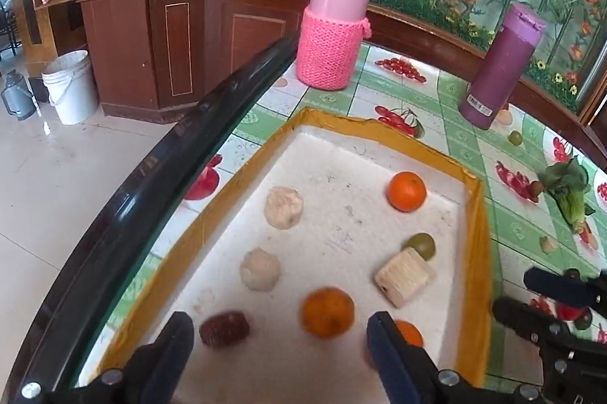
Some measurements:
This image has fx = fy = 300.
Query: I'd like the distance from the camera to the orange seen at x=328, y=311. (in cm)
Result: Approximately 16.7 cm
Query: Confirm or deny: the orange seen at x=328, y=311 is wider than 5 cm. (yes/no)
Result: No
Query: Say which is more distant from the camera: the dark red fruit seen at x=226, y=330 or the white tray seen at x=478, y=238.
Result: The white tray
